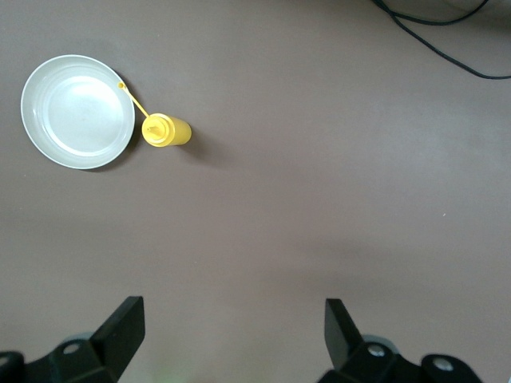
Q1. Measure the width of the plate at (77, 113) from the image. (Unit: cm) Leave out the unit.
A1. 18.8

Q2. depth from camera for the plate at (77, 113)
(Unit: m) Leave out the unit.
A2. 0.564

